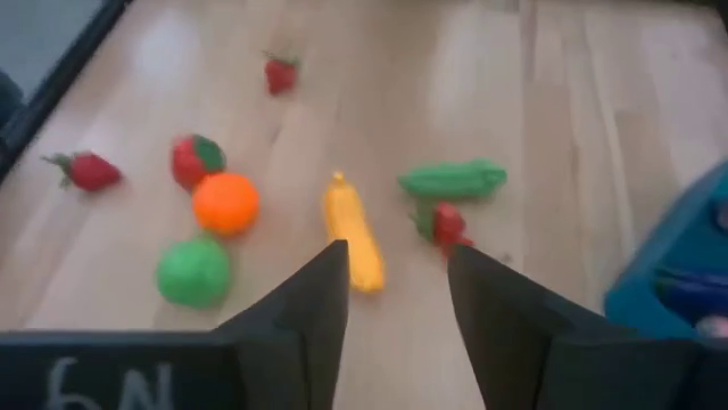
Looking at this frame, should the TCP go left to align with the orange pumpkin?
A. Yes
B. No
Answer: A
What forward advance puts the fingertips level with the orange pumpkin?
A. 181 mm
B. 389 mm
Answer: A
